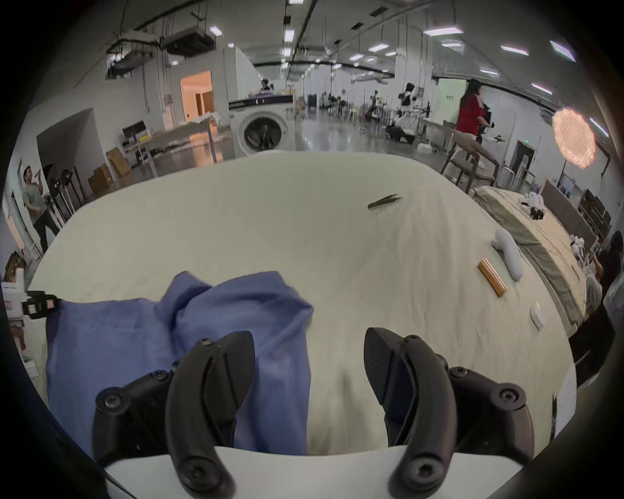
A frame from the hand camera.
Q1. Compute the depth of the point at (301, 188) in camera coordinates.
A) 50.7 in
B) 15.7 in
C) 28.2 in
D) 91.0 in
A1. B

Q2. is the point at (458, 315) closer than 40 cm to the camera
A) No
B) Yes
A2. B

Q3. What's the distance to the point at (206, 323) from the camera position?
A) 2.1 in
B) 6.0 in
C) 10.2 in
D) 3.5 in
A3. B

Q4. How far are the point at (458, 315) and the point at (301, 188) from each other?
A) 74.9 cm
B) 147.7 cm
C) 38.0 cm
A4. C

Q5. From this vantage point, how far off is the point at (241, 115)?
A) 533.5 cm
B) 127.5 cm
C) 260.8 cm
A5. B

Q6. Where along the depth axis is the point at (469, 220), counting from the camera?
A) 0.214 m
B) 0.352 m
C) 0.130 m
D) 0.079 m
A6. B

